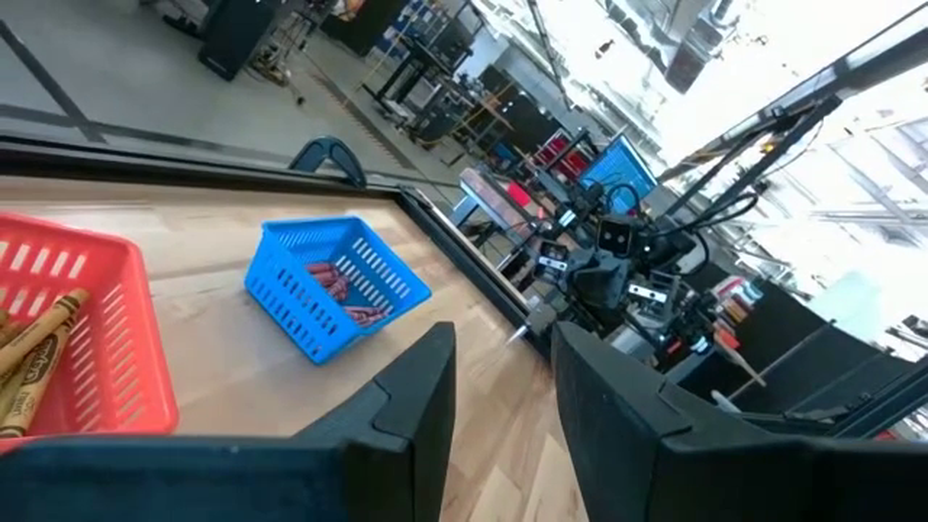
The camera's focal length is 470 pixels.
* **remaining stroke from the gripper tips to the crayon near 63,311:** 10 centimeters
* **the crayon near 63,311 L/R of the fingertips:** left
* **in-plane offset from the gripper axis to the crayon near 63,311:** left 20 centimeters / down 4 centimeters
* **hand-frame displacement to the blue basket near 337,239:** left 14 centimeters / down 8 centimeters / forward 36 centimeters
